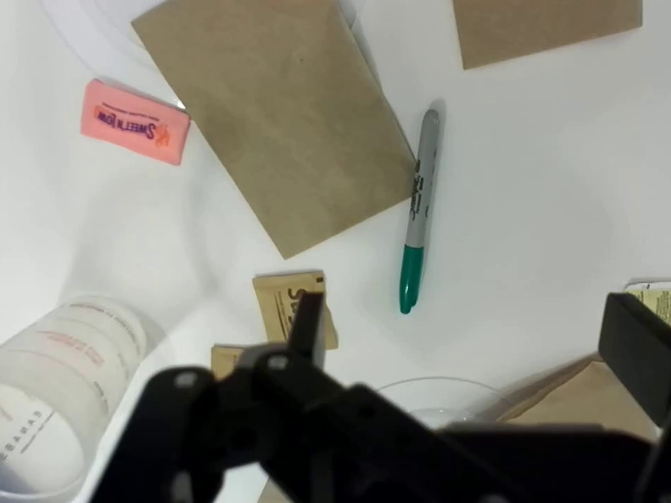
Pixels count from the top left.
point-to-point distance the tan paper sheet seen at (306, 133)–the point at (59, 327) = 18.5 cm
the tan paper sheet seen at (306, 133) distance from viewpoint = 31.5 cm
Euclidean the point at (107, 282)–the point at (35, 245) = 5.0 cm
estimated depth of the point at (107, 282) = 35.9 cm
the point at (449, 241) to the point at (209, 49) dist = 18.7 cm
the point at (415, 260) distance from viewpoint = 33.5 cm
